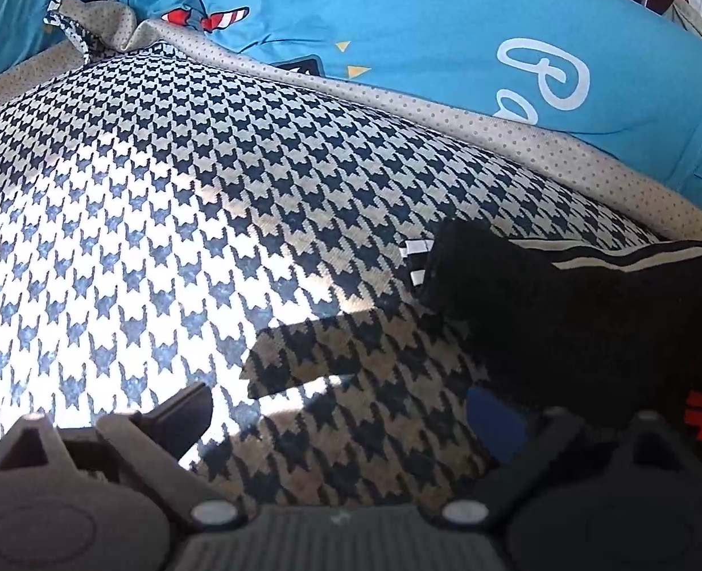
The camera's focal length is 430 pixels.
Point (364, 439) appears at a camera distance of 168 mm.
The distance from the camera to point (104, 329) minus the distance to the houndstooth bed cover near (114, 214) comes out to -51 mm.
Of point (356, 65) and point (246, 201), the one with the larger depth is point (356, 65).
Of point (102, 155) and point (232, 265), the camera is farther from point (102, 155).
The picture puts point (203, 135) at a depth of 294 mm.
